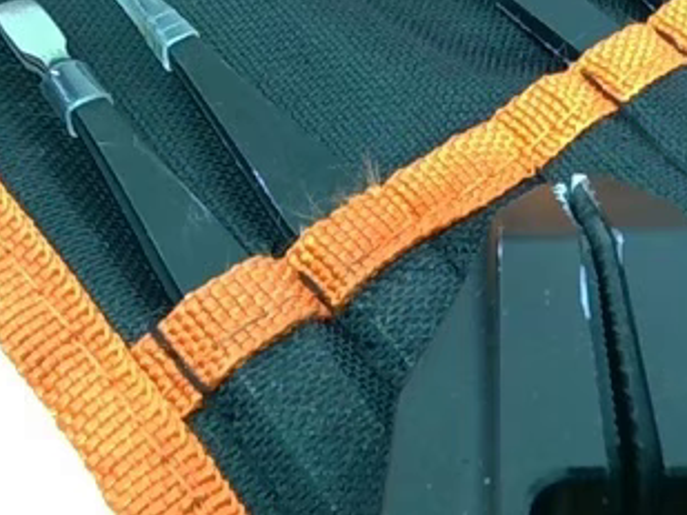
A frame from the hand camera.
I'd like the distance from the camera to the surface at 212,25. In cm, please. Leave out the unit.

13.2

I need to know: is the surface at 683,38 nearer the camera than the surface at 585,243 is? Write 1 for yes and 0 for no.

0

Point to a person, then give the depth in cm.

Can't see any person

